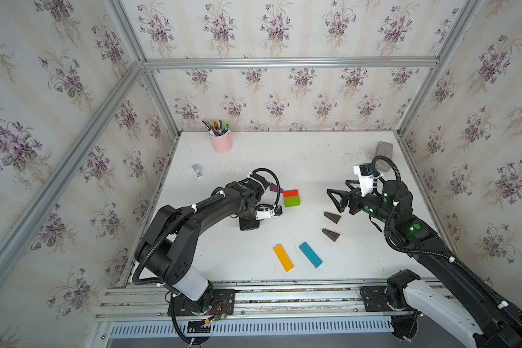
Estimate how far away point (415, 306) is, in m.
0.615
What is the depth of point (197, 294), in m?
0.614
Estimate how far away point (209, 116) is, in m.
1.190
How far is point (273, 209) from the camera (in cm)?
80.1
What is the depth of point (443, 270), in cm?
49.4
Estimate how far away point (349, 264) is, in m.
0.818
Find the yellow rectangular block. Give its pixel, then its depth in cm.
(282, 255), 83.7 cm
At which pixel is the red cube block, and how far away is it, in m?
(288, 193), 0.971 m
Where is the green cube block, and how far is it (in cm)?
(290, 201), 95.4 cm
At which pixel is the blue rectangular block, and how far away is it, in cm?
(313, 258), 82.7 cm
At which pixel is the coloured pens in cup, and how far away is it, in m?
(218, 128), 1.072 m
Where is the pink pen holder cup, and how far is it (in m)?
(221, 144), 1.099 m
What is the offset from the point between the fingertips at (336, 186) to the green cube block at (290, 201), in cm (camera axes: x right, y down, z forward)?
-14.2, 8.8, 19.1
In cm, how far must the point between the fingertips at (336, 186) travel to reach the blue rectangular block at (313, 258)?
27.7
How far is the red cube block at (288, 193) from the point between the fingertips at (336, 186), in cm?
26.2
